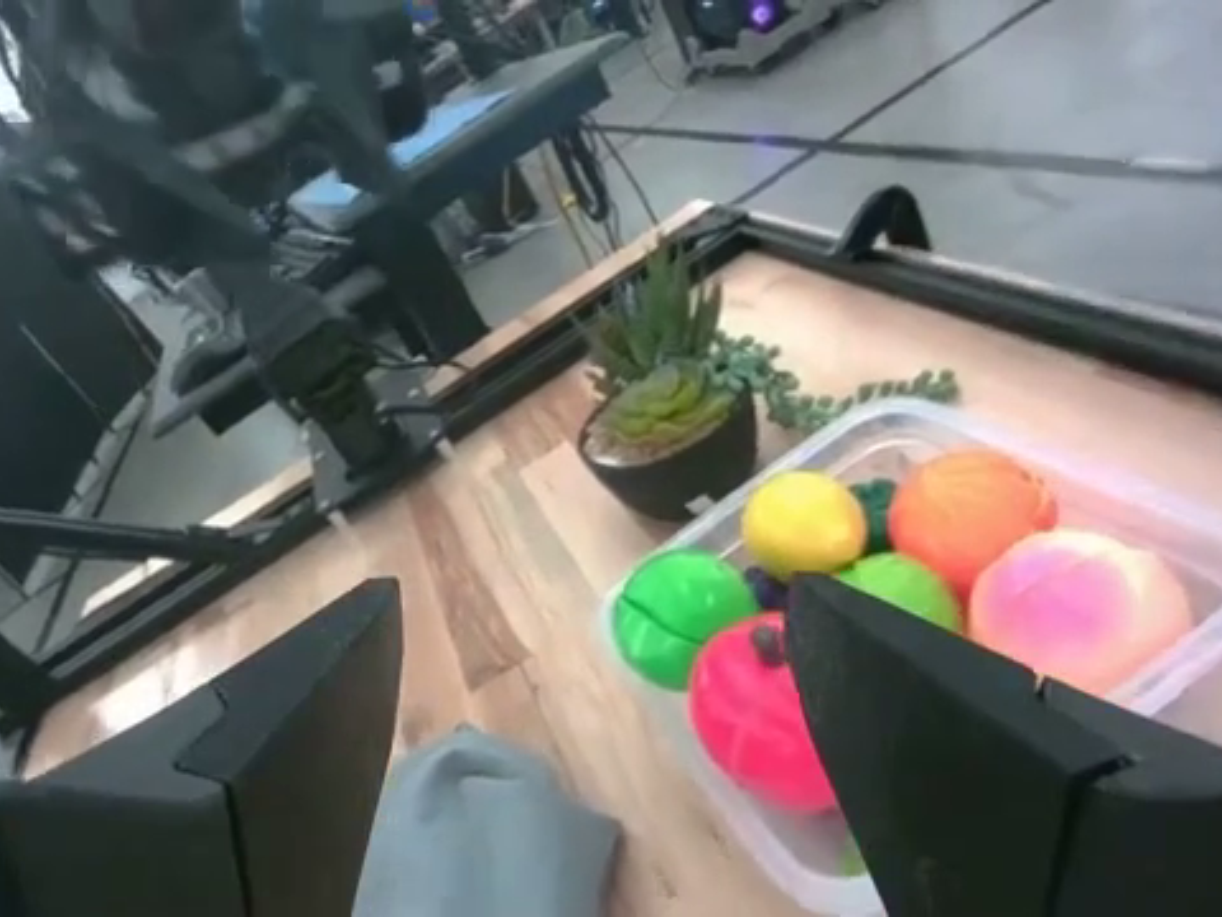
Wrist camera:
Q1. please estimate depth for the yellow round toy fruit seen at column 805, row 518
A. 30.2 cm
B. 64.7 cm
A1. A.

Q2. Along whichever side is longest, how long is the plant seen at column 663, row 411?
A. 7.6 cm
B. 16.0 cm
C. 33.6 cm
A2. A.

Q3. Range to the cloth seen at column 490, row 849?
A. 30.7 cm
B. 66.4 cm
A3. A.

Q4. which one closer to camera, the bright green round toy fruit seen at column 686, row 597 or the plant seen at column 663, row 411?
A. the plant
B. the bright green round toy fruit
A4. B.

